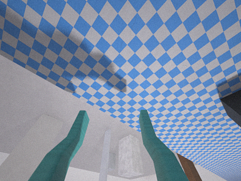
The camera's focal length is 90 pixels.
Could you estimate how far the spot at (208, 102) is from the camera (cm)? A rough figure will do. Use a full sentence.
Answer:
The depth of the spot at (208, 102) is 15 cm.
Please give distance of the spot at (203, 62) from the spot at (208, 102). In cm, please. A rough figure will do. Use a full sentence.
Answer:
Measured point to point, the spot at (203, 62) and the spot at (208, 102) are 8 cm apart.
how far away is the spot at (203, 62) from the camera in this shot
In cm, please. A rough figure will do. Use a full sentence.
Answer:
Seen from the camera, the spot at (203, 62) lies at a depth of 11 cm.
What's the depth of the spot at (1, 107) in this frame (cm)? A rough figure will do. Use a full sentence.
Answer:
From where the picture was taken, the spot at (1, 107) is about 143 cm away.
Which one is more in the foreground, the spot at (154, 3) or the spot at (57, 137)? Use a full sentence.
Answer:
When the spot at (154, 3) and the spot at (57, 137) are compared by distance to the camera, the closer is the spot at (154, 3).
